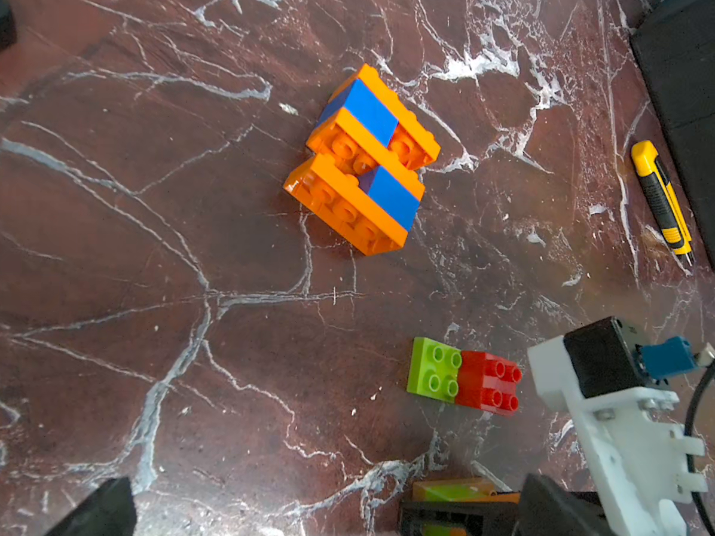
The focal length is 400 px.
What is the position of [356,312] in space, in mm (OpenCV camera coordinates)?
(-2, 24, 230)

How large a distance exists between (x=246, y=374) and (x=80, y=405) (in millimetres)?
68

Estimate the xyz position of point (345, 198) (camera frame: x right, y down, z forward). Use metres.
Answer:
(-0.007, -0.032, 0.196)

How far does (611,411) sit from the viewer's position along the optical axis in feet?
0.61

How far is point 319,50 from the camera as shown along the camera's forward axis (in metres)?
0.23

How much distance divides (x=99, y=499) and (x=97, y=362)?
89 millimetres

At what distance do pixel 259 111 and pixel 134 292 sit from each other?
10.6 centimetres

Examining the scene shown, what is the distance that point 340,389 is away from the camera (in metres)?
0.22

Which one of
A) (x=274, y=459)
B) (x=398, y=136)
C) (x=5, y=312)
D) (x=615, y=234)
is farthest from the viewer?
(x=615, y=234)

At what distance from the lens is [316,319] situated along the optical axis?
8.43 inches

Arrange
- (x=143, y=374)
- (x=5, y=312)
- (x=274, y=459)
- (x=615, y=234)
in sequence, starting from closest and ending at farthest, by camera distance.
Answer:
(x=5, y=312), (x=143, y=374), (x=274, y=459), (x=615, y=234)

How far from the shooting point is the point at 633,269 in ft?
1.46

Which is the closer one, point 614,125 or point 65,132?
point 65,132

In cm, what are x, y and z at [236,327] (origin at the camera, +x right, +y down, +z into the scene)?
(-5.9, 2.7, 18.8)

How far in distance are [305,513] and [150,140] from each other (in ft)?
0.60

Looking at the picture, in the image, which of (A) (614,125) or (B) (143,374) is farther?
(A) (614,125)

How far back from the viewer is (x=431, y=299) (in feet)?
0.88

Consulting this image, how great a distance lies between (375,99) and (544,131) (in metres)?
0.22

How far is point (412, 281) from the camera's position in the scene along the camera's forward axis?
25.8 cm

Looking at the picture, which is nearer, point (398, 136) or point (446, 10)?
point (398, 136)

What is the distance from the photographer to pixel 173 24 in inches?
7.24

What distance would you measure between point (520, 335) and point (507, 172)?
0.394 ft

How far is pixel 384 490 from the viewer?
22.9 centimetres
